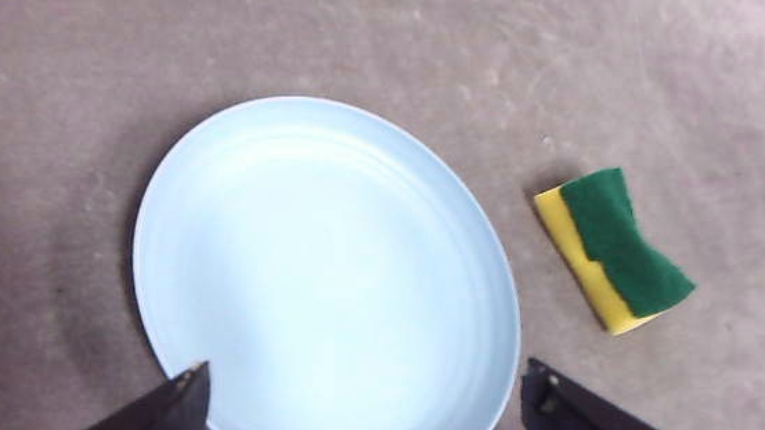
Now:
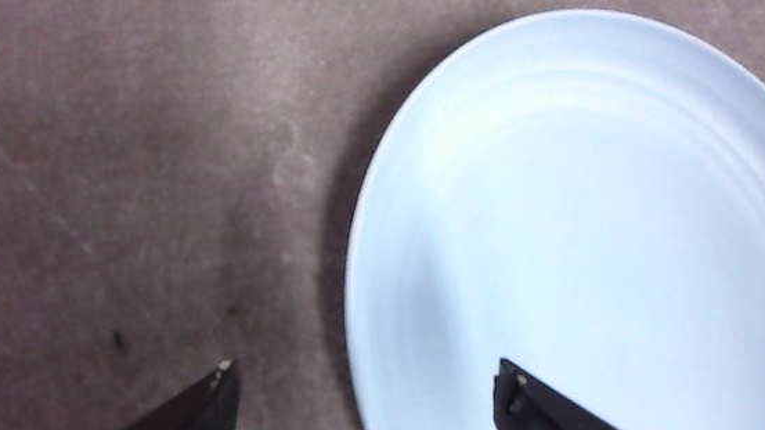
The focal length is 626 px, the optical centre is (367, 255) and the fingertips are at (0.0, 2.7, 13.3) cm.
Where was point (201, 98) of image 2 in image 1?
[32, 159]
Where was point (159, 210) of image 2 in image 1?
[5, 229]
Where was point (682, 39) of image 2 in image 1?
[370, 118]
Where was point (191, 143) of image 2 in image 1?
[26, 187]
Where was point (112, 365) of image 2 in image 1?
out of view
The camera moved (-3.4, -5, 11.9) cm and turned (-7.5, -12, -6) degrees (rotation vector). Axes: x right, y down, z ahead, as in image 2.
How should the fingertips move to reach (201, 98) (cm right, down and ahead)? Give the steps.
Same point in image 1: (32, 159)
Lens distortion: small
Without the rotation = (32, 159) rotated by (7.5, 12, 6) degrees = (193, 58)
Disparity in y = 58 - 98 = -40 px
Pixels from centre = 58 - 255 = -197 px
Depth = (focal length * move down - pixels from centre * move ahead) / disparity = (626 * (-5) - (-197) * 11.9) / (-40) = (-3130 - (-2344.3)) / (-40) = -785.7 / (-40) = 19.6 cm
Right of the camera = (x - centre x) * depth / focal length = (201 - 367) * 19.6 / 626 = -5.2 cm
Down from the camera = (y - centre y) * depth / focal length = (98 - 255) * 19.6 / 626 = -4.9 cm
From the fingertips = (right, down, depth) - fingertips = (-5.2, -4.9, 19.6) - (0.0, 2.7, 13.3) = (-5.2, -7.6, 6.3) cm
If I closed now, would that point be between the fingertips? no
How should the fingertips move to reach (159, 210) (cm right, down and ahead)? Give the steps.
Same point in image 1: (5, 229)
Lens distortion: small
Without the rotation = (5, 229) rotated by (7.5, 12, 6) degrees = (167, 123)
Disparity in y = 123 - 210 = -87 px
Pixels from centre = 123 - 255 = -132 px
Depth = (focal length * move down - pixels from centre * move ahead) / disparity = (626 * (-5) - (-132) * 11.9) / (-87) = (-3130 - (-1570.8)) / (-87) = -1559.2 / (-87) = 17.9 cm
Right of the camera = (x - centre x) * depth / focal length = (159 - 367) * 17.9 / 626 = -5.9 cm
Down from the camera = (y - centre y) * depth / focal length = (210 - 255) * 17.9 / 626 = -1.3 cm
From the fingertips = (right, down, depth) - fingertips = (-5.9, -1.3, 17.9) - (0.0, 2.7, 13.3) = (-5.9, -4.0, 4.6) cm
If I closed now, would that point be between the fingertips? no
